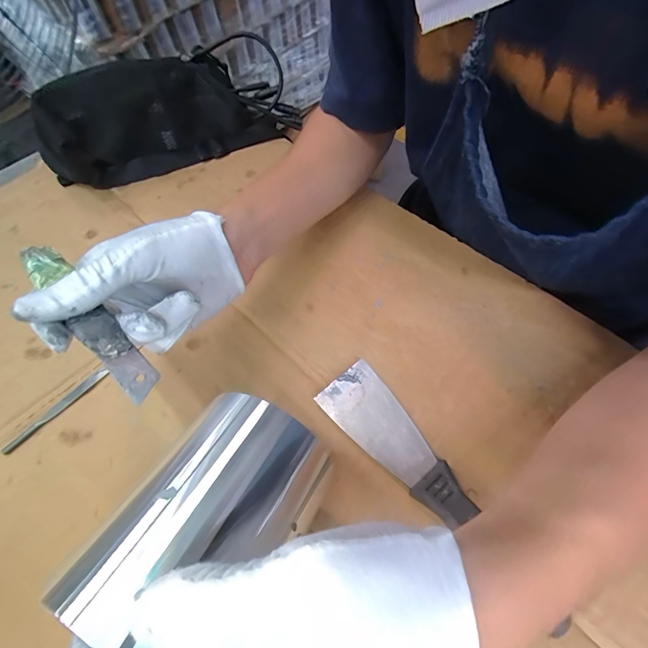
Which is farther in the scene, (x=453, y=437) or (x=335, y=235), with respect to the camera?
(x=335, y=235)

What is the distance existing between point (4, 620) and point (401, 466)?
0.873 ft

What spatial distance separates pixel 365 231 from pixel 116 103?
30.9cm

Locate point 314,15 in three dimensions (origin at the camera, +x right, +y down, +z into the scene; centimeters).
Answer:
(-4.3, -138.4, 157.3)

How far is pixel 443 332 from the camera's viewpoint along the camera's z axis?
0.30 metres

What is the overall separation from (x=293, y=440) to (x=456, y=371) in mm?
152

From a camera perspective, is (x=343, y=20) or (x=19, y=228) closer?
(x=343, y=20)

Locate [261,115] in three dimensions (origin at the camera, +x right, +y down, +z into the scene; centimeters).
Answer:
(-8.2, -27.0, 45.3)

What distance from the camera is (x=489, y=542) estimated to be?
0.448ft

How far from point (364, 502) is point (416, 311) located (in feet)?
0.52

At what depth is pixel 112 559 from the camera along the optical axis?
145 millimetres

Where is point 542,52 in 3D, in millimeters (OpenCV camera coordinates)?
(132, -164, 211)

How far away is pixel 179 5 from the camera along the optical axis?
120.9 cm

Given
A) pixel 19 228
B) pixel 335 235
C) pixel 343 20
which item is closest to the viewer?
pixel 343 20

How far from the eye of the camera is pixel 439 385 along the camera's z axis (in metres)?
0.28

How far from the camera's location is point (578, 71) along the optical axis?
0.20m

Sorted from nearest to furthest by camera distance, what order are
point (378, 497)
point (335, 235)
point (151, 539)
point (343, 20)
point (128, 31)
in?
point (151, 539) → point (378, 497) → point (343, 20) → point (335, 235) → point (128, 31)

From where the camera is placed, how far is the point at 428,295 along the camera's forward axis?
314 millimetres

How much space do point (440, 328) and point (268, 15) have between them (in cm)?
168.7

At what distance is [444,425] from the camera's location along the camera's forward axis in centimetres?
26.2

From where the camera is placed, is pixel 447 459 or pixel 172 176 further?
pixel 172 176

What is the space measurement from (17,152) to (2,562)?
2.999ft

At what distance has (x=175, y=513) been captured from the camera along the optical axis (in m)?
0.16
